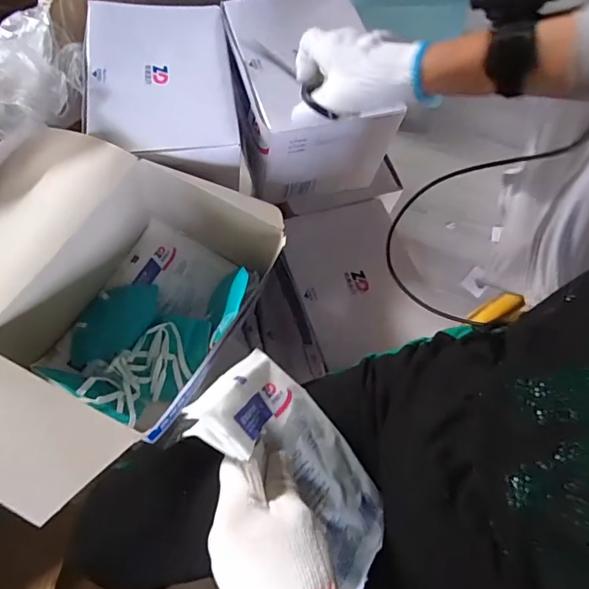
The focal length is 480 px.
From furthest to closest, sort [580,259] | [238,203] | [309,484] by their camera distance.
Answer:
[238,203], [580,259], [309,484]

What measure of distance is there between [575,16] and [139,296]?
53.3cm

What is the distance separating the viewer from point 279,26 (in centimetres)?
71.3

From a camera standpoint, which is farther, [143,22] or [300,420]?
[143,22]

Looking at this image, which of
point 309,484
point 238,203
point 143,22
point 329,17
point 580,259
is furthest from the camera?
point 329,17

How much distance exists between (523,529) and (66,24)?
797mm

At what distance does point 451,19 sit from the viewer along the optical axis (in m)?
1.105

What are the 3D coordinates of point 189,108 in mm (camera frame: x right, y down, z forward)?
(-142, -248, 605)

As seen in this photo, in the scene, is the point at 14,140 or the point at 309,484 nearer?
the point at 309,484

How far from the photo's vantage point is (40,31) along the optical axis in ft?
1.820

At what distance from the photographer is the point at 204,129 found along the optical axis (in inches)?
23.32

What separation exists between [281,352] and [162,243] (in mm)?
296

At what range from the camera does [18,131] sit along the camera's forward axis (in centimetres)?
56.7

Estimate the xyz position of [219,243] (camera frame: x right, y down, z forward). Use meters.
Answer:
(-0.106, -0.072, 0.646)

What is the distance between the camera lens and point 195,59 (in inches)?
25.32

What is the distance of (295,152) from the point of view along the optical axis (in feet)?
2.119

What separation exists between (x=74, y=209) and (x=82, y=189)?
0.027m

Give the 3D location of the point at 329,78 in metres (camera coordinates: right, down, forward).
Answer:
(0.034, -0.226, 0.491)

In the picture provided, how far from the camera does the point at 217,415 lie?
35.2 cm

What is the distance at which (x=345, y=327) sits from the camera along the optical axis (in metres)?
0.717

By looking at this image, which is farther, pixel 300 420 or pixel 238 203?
pixel 238 203

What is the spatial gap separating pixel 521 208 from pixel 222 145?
39.0 cm

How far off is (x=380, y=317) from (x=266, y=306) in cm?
21.0
